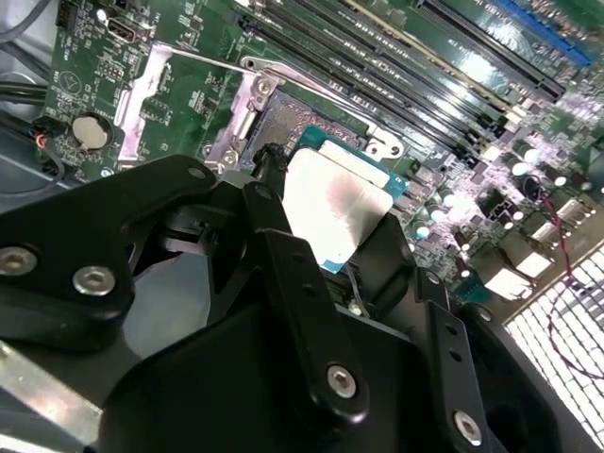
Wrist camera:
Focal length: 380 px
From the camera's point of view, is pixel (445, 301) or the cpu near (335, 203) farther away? the cpu near (335, 203)
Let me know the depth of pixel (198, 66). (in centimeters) 20.0 cm
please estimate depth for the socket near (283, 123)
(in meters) 0.210 m
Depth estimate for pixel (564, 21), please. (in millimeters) 155 mm
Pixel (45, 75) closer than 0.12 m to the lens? no
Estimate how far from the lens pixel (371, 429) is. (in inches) 2.5 in
